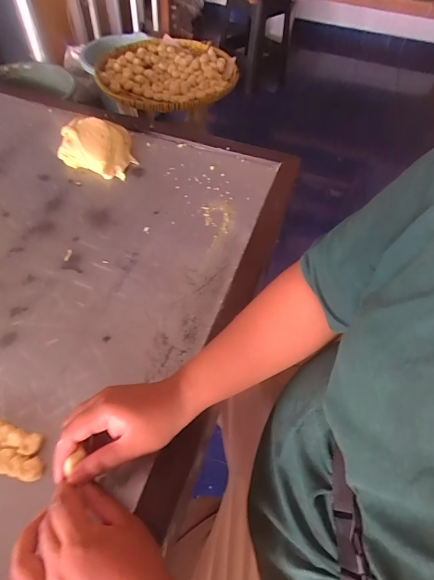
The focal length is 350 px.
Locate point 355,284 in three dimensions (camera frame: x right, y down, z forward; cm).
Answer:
(12.0, -0.5, 30.5)

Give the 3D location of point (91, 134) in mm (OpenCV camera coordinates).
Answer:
(-231, -286, 647)

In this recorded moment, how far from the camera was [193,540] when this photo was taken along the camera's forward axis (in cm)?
46.8

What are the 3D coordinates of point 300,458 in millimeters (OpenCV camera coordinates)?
(74, 148, 309)

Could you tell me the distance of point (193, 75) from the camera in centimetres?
141.2

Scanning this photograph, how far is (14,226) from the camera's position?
0.568 m

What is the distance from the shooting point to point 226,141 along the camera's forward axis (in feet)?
2.238

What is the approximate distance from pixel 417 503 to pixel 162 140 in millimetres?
712

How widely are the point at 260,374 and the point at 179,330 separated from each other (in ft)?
0.448

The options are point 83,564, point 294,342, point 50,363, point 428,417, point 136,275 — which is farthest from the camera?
point 136,275

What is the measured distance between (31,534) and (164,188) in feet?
1.713

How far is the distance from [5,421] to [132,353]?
0.155m

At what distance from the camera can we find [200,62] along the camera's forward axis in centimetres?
152.1

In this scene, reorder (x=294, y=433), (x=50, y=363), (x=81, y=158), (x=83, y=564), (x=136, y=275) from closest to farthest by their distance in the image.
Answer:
(x=83, y=564) → (x=294, y=433) → (x=50, y=363) → (x=136, y=275) → (x=81, y=158)

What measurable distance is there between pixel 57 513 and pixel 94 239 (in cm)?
38.6

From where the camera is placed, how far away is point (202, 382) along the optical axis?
369mm

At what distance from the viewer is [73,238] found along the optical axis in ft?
1.851

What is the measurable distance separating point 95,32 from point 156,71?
1.087 metres

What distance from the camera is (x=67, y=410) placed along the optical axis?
411 millimetres

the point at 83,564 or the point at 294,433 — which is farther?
the point at 294,433

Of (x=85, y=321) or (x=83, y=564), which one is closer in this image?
(x=83, y=564)

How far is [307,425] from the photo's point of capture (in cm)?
32.7

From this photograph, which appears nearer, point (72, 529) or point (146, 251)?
point (72, 529)
